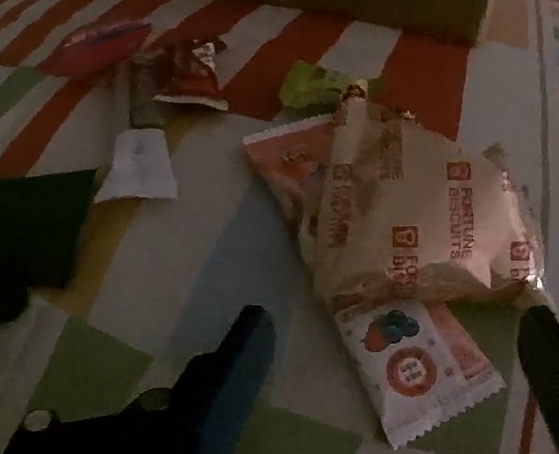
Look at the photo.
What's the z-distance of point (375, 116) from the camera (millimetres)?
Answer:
~140 mm.
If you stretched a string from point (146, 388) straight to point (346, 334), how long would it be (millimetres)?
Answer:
~67 mm.
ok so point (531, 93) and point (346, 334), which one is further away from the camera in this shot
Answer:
Point (531, 93).
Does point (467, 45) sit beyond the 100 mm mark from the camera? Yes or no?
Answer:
Yes.
